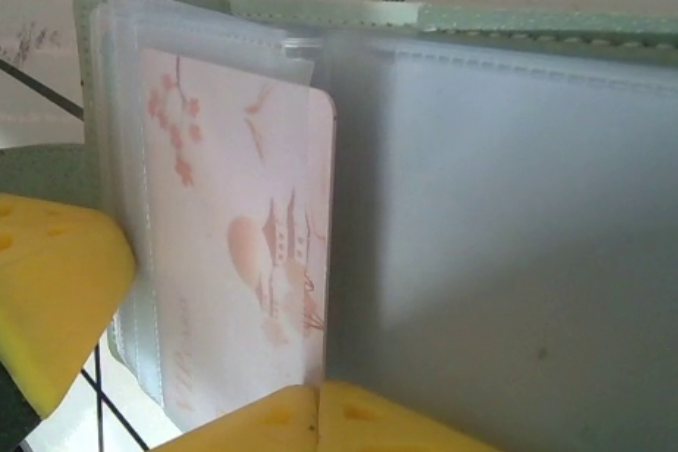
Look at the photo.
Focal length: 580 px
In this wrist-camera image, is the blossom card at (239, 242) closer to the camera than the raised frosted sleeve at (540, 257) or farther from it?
Farther.
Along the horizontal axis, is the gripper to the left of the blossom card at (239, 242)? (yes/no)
No.
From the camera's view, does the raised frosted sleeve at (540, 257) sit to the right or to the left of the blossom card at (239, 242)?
Right.
